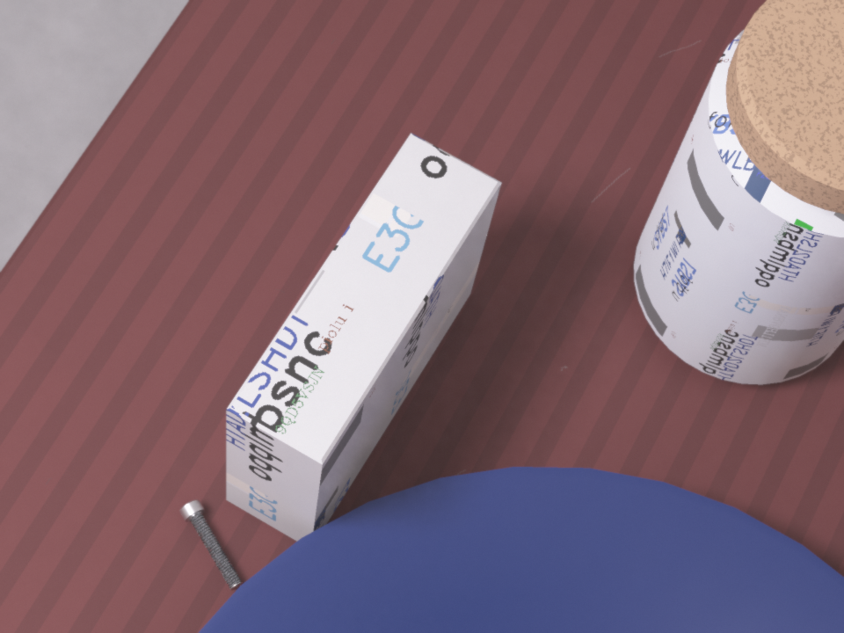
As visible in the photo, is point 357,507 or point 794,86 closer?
point 794,86

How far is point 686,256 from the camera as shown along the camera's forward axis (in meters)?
0.527

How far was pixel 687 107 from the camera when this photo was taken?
608 millimetres

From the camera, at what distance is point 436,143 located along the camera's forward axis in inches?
23.41

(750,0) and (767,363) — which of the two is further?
(750,0)

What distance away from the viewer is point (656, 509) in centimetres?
53.4

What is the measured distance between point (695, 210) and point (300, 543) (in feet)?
0.447

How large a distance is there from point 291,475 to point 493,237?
0.123 meters

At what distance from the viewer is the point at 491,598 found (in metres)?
0.529

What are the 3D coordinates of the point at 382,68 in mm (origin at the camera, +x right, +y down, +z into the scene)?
(-12, -77, 604)

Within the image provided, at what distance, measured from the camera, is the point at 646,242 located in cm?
56.0

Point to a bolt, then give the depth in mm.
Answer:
(210,542), 534 mm

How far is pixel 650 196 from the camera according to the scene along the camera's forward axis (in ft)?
1.949

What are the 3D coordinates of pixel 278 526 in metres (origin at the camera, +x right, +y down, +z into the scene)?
(-0.040, 0.058, 0.538)

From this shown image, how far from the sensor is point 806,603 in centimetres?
52.8

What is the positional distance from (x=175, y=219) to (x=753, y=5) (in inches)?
7.81

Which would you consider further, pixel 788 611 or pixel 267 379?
pixel 788 611

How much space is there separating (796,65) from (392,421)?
159mm
